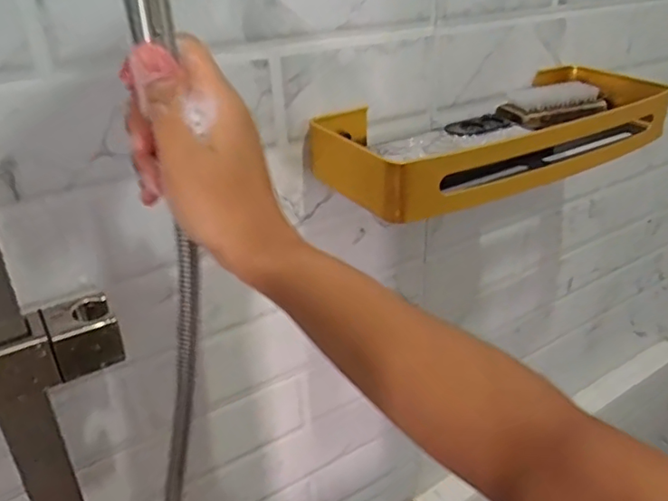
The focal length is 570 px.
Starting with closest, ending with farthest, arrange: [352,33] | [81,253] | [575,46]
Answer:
[81,253]
[352,33]
[575,46]

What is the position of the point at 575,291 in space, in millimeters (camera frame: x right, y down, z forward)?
(337, 57, 777)

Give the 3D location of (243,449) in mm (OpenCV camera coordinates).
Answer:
(-88, 194, 553)

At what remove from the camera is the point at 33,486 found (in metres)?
0.384

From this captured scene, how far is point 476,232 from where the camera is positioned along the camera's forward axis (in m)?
0.610

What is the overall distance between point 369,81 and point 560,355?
550mm

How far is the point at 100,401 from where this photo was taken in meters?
0.448

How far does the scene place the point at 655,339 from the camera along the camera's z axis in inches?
39.09

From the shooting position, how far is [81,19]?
34.0 cm

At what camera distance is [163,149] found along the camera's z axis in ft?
0.892

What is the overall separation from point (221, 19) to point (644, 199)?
0.669m

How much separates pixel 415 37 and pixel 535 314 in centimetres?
44.1

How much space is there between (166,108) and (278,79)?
6.50 inches

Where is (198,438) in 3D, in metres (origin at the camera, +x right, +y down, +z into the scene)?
(-0.122, 0.170, 0.516)

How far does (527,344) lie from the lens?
2.538ft

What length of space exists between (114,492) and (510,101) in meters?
0.502

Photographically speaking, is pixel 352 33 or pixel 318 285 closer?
pixel 318 285

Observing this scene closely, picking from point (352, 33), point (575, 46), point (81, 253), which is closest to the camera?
point (81, 253)

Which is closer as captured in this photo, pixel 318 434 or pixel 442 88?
pixel 442 88

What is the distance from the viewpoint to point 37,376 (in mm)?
345

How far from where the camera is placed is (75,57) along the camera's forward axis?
0.347 meters

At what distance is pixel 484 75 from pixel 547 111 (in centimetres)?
6.8

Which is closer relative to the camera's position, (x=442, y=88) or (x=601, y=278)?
(x=442, y=88)
